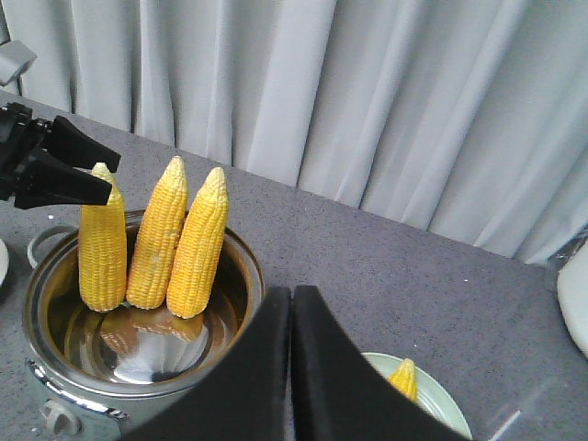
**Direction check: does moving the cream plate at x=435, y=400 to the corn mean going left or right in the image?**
Left.

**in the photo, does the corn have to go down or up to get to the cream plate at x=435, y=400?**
Down.

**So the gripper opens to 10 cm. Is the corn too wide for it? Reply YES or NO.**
NO.

